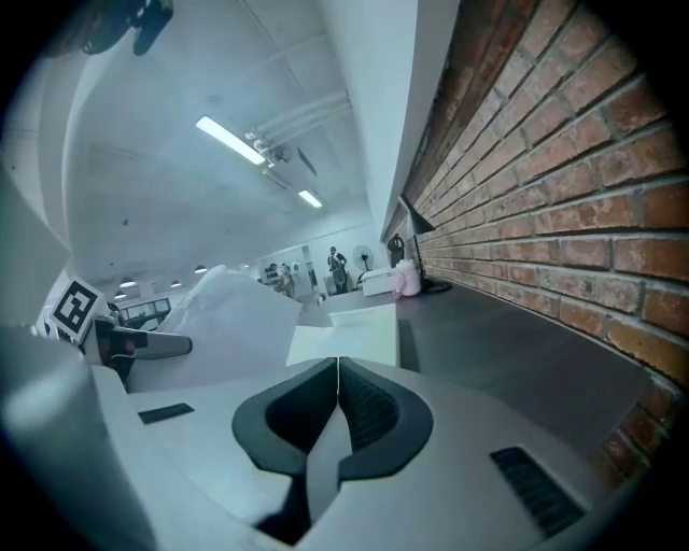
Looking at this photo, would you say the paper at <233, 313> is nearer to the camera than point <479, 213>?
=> yes
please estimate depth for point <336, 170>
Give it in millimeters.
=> approximately 3358 mm
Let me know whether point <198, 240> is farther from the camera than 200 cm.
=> yes
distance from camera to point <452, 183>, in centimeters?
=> approximately 52.5 cm
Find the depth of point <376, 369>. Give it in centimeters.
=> approximately 8.7 cm
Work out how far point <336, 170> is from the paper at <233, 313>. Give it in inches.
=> approximately 157.4 in
